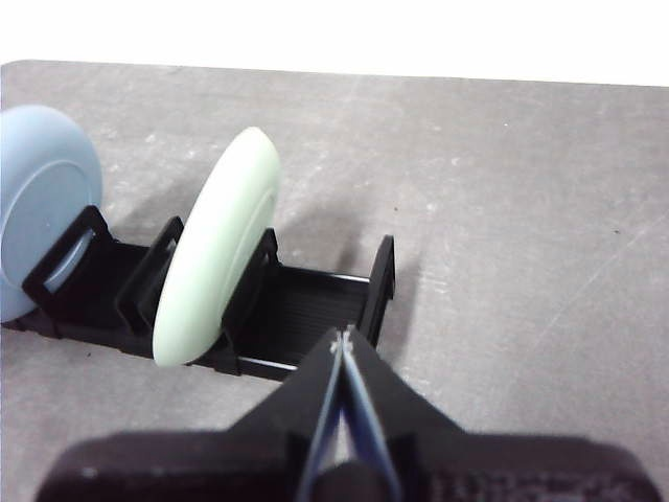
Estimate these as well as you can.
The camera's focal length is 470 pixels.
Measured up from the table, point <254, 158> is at 18.3 centimetres.
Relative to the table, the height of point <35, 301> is 5.4 centimetres.
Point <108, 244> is 2.5 centimetres above the table.
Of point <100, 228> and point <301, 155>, point <100, 228> is higher.
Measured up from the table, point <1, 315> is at 6.3 centimetres.
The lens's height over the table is 37.5 centimetres.
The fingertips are 25.8 centimetres off the table.
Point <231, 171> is 19.2 centimetres above the table.
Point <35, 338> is 0.0 centimetres above the table.
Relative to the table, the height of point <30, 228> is 11.5 centimetres.
